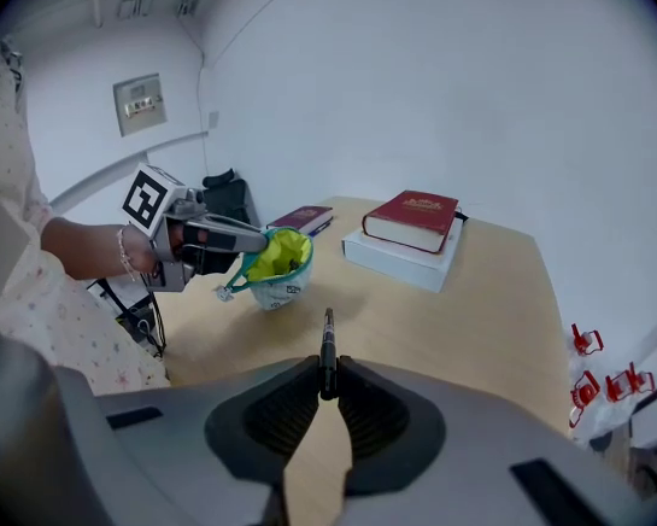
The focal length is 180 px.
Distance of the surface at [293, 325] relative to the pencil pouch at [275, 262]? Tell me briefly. Roughly 0.133 meters.
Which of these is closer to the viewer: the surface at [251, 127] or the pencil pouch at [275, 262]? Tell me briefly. The pencil pouch at [275, 262] is in front.
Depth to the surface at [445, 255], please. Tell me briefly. It's roughly 0.347 meters from the lens.
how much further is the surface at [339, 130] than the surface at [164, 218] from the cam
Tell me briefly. The surface at [339, 130] is farther by 0.644 meters.
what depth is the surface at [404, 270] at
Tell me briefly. Approximately 0.371 meters.
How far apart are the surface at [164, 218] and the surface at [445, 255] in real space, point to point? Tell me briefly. Close to 0.469 meters.
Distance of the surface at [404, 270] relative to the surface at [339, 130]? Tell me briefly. It comes to 0.814 meters.
